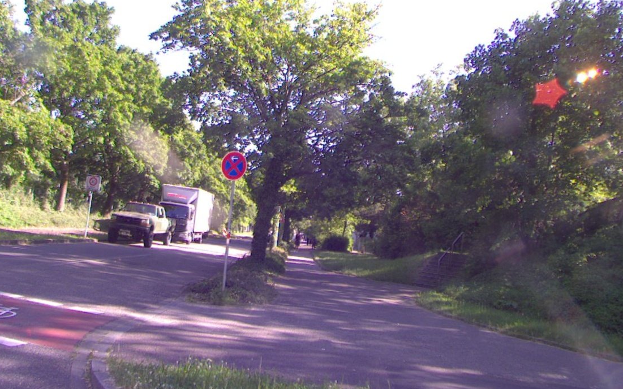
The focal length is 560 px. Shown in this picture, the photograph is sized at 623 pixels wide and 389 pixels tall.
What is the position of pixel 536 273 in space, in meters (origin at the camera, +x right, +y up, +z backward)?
(7.38, -2.54, -18.83)

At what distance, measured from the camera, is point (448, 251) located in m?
27.5

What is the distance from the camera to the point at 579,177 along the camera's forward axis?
20.6 meters

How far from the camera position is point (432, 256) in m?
26.0

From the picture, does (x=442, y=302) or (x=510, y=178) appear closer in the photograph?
(x=442, y=302)

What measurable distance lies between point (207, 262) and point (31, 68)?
1515 cm

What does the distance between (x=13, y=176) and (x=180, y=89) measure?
1688 cm

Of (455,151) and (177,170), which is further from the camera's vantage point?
(177,170)

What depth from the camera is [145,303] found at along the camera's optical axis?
395 inches

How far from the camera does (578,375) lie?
843 centimetres

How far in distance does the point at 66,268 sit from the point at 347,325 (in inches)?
282

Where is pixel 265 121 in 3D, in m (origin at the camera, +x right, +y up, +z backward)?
(-1.64, 2.45, -19.79)

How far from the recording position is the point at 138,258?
1927 centimetres

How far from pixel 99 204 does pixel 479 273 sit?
1151 inches

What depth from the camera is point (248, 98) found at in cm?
2178

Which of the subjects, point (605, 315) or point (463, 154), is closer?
point (605, 315)

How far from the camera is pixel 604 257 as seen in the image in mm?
15216

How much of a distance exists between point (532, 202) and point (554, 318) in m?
5.92

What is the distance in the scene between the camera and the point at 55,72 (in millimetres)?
25137

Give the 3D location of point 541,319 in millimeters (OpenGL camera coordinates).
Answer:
(5578, -2963, -13880)

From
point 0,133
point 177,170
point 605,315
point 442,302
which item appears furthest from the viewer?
point 177,170

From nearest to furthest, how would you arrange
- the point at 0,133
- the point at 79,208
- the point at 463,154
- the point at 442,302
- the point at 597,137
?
the point at 442,302
the point at 597,137
the point at 463,154
the point at 0,133
the point at 79,208

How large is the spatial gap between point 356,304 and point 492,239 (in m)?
10.7
